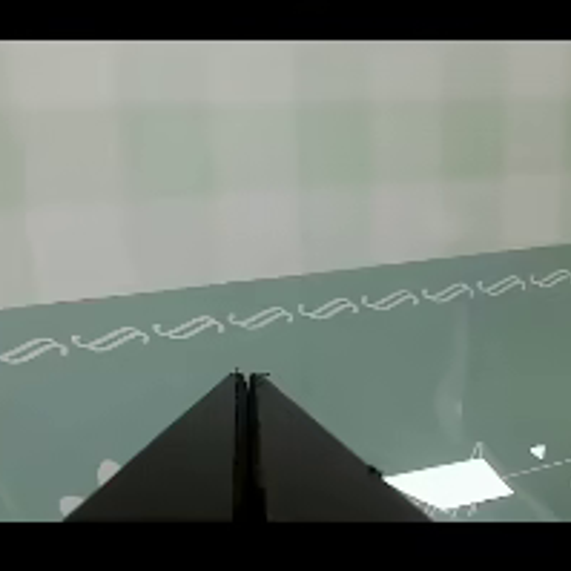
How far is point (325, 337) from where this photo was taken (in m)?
0.33

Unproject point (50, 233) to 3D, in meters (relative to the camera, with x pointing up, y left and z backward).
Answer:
(0.021, 0.094, -0.271)

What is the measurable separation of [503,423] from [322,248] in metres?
0.16

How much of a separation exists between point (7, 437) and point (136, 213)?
107 mm

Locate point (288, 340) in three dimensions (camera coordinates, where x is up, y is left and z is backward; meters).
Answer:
(-0.026, -0.001, -0.325)

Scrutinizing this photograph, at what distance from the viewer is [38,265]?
27.1cm

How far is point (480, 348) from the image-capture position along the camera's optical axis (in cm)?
37.4

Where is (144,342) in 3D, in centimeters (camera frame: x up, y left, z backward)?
(-2.5, 6.1, -29.6)

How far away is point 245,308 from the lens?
313mm

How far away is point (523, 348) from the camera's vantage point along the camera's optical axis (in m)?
0.39

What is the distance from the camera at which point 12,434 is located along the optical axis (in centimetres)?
27.9

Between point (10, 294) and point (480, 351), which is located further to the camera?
point (480, 351)

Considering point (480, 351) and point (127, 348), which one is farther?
point (480, 351)

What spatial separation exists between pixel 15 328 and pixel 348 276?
15.3 centimetres

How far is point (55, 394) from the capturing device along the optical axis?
284mm

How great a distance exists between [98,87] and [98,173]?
3.3 cm

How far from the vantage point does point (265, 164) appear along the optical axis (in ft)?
1.00

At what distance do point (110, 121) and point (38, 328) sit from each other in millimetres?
88

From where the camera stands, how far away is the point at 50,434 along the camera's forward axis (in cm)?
28.6

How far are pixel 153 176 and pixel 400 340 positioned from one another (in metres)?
0.15
